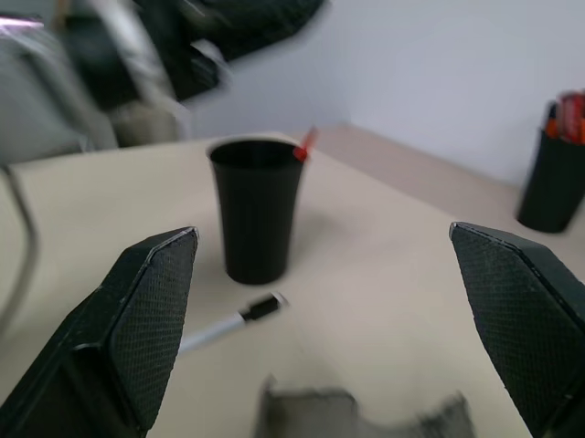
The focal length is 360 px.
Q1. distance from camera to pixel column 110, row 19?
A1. Roughly 5.9 inches from the viewpoint.

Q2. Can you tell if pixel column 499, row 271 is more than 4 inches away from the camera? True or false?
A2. False.

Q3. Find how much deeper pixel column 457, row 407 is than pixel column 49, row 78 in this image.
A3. Just about 1.6 inches.

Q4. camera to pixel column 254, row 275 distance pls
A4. I'd estimate 12.2 inches.

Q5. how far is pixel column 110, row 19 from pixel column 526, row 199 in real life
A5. Around 18.8 inches, point to point.

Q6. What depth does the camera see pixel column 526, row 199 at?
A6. That's 17.5 inches.

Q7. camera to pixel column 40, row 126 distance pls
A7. Around 6.3 inches.

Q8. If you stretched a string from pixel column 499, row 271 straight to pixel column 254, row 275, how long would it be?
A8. Just about 9.7 inches.

